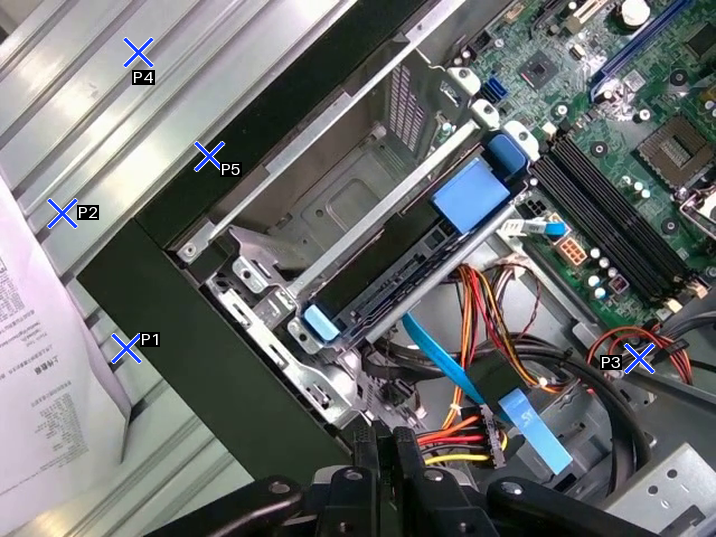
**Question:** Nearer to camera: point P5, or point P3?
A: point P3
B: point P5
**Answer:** B

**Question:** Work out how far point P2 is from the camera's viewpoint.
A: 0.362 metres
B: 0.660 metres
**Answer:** A

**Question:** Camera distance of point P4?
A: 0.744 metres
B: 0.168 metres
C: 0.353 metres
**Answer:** C

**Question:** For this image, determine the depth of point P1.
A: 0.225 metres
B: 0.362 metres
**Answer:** B

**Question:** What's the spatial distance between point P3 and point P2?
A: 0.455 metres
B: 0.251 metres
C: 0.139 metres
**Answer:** A

